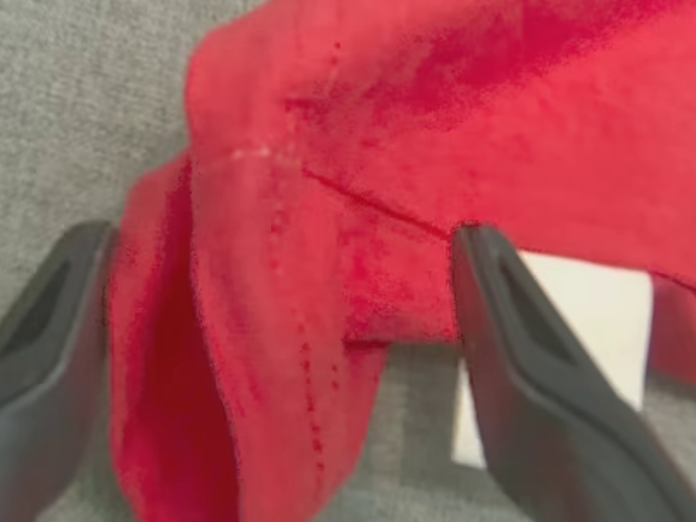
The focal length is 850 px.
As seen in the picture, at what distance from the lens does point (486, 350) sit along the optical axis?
90 mm

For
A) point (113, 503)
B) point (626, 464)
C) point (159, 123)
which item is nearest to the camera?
point (626, 464)

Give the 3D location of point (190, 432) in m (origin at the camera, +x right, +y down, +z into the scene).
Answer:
(-0.020, 0.021, 0.105)

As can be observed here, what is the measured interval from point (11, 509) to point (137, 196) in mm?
50

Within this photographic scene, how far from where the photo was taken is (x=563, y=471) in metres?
0.077

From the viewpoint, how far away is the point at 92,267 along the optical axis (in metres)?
0.090

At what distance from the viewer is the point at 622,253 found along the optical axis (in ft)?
0.471

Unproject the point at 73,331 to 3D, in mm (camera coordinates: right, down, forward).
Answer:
(-27, 7, 82)

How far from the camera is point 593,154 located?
14.8 cm

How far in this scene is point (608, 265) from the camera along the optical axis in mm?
141

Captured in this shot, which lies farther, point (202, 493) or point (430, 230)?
point (430, 230)

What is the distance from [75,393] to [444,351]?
0.068 meters

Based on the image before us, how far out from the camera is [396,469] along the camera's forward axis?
12.4 centimetres

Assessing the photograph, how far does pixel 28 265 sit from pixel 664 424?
108 mm

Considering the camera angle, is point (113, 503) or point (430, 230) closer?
point (113, 503)

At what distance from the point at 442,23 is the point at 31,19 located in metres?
0.063

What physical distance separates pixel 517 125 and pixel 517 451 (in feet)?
0.239

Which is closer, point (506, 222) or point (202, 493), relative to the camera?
point (202, 493)

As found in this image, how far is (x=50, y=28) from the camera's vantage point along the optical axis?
124mm

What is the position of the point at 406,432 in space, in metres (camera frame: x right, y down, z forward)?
(0.008, 0.025, 0.127)

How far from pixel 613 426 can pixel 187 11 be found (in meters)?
0.098

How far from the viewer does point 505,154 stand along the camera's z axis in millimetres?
140

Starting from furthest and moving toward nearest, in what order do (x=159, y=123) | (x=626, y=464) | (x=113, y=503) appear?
(x=159, y=123) → (x=113, y=503) → (x=626, y=464)
